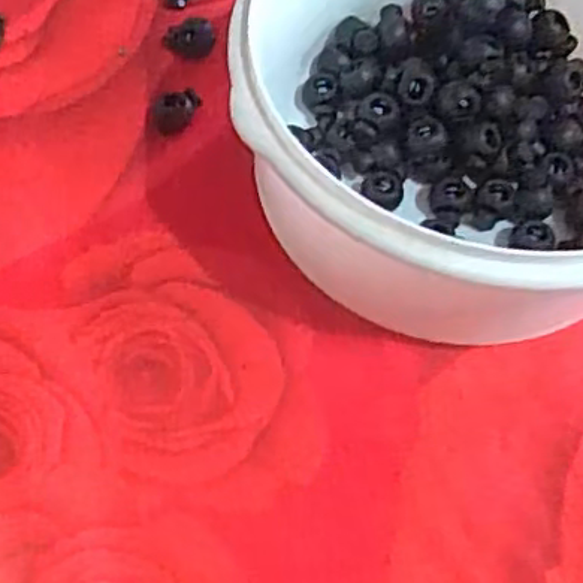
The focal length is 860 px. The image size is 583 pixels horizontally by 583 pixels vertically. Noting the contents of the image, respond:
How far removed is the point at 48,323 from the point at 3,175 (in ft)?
0.224

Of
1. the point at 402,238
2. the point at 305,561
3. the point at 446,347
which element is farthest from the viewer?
the point at 446,347

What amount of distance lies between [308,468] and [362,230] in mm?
86

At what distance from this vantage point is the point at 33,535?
258 mm

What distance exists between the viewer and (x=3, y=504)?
0.262 m

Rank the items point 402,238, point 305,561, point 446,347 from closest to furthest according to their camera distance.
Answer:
point 402,238
point 305,561
point 446,347

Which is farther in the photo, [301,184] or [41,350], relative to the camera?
[41,350]

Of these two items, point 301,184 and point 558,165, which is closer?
point 301,184

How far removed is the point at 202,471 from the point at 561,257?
12.8cm

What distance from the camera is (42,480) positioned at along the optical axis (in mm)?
267

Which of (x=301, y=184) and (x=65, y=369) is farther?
(x=65, y=369)

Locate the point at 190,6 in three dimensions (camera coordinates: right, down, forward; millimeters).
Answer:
(-43, -119, 366)

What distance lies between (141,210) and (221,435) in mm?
94

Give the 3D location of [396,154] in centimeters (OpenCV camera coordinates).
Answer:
(3.8, -5.0, 32.4)

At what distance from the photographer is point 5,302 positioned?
29.7 centimetres

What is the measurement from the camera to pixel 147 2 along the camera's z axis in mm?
370

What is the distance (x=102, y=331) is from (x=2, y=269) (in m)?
0.044

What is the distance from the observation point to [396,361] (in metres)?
0.302

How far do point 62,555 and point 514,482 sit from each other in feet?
0.481

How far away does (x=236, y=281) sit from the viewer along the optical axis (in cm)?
31.2

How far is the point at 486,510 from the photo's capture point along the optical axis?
28.1cm

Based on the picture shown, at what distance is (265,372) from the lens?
0.297 m

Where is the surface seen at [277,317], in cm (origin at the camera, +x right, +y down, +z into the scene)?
(-0.5, 0.9, 30.7)
